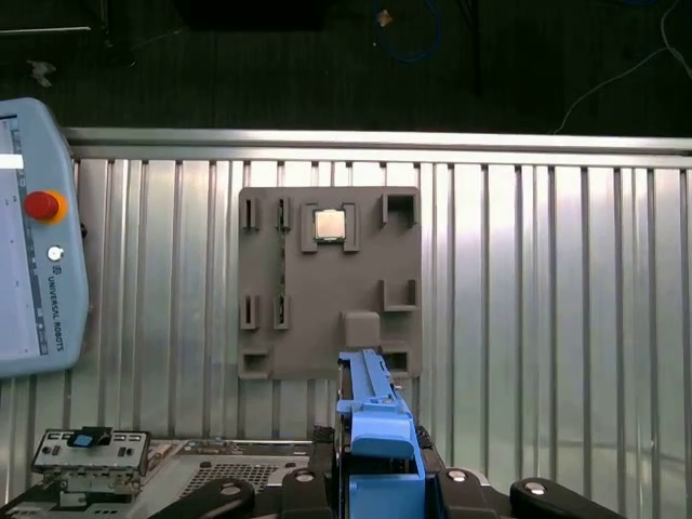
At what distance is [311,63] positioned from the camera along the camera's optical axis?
1340mm

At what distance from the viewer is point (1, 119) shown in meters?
0.454

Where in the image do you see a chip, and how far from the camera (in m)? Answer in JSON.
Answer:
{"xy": [330, 223], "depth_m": 0.472}

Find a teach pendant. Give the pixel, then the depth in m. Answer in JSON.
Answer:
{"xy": [34, 238], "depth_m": 0.451}

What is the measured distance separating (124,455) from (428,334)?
321 millimetres

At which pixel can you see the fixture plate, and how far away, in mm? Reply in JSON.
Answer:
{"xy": [330, 282], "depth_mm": 481}

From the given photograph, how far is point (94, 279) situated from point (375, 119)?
41.11 inches

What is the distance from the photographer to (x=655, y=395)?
492mm

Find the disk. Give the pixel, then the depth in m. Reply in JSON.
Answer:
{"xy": [374, 417], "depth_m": 0.127}

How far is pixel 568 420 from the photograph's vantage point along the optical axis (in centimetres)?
48.9

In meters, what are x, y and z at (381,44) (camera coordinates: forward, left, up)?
(1.345, -0.111, 0.694)

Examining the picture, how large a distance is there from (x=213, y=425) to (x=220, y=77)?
1.178 metres

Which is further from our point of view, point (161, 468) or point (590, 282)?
point (590, 282)

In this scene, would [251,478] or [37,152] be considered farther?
[37,152]

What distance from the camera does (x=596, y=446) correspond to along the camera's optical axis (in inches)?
19.18

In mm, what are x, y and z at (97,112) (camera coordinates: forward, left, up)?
(1328, 779, 475)

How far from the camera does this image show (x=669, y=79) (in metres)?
1.361

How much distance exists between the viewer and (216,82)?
133.5 centimetres

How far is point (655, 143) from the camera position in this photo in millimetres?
502

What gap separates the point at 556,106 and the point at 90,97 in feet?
4.834

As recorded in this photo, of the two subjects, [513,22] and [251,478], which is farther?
[513,22]
